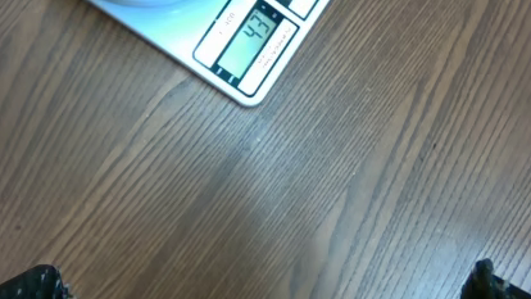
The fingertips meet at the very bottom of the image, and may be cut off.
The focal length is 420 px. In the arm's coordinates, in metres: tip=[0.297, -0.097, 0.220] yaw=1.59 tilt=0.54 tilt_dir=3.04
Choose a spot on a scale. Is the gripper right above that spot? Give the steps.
Scale: pixel (228, 19)
Going straight down, the gripper lands at: (245, 209)
Offset right in the picture ≈ -0.015 m
Offset up in the picture ≈ 0.141 m
Picture right, in the arm's axes = (cos(yaw), sin(yaw)) = (cos(1.59), sin(1.59)) = (-0.019, 1.000)
Picture up, in the arm's axes = (-sin(yaw), cos(yaw)) = (-1.000, -0.019)
Move = offset right × picture right + offset up × picture up = -0.015 × (-0.019, 1.000) + 0.141 × (-1.000, -0.019) = (-0.141, -0.018) m
Target = tip + move = (0.297, -0.097) + (-0.141, -0.018) = (0.156, -0.115) m
Length of the move = √((-0.141)² + (-0.018)²) = 0.142 m
Lined up (within 0.02 m)? 0.142 ≥ 0.02, so no
